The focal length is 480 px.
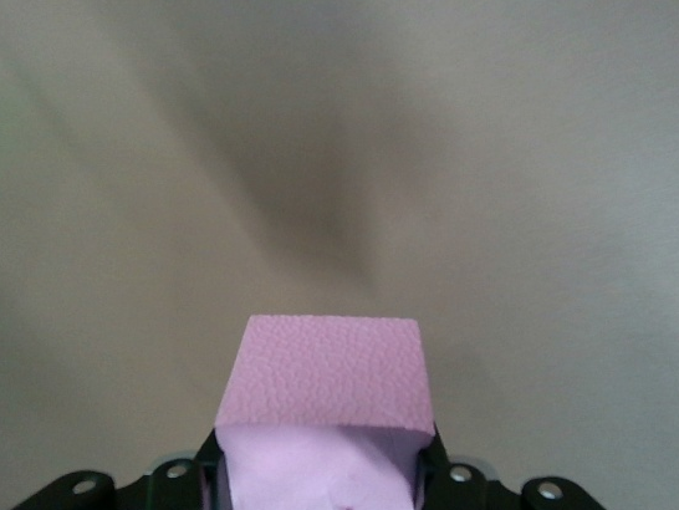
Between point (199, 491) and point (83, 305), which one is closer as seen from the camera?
point (199, 491)

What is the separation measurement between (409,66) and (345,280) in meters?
0.12

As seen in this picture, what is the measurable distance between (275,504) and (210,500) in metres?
0.02

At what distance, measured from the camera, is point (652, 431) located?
0.26 metres

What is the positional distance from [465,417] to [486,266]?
10.1 centimetres

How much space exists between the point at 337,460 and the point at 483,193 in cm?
16.0

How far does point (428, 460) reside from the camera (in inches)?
4.80

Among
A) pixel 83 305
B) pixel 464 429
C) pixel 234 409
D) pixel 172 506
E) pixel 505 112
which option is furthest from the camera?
pixel 83 305

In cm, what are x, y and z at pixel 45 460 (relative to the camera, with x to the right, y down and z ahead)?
(-27.5, 19.3, 45.6)

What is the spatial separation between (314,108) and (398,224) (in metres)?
0.07

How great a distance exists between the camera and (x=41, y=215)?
0.34 metres

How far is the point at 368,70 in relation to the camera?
23.5 centimetres

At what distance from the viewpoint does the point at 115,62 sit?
0.28m

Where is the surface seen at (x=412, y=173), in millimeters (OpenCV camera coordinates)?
(37, -42, 247)

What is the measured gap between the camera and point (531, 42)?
0.21 metres

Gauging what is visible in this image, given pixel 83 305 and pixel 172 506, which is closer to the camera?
pixel 172 506

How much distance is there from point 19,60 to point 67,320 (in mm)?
183

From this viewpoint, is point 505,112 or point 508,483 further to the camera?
point 508,483

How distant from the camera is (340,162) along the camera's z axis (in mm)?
257

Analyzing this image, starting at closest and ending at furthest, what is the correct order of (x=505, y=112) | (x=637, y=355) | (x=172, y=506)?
1. (x=172, y=506)
2. (x=505, y=112)
3. (x=637, y=355)

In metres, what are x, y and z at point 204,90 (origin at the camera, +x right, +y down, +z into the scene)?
(-0.073, -0.090, 0.266)

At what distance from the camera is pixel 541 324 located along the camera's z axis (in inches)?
9.99

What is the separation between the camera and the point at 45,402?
0.42m
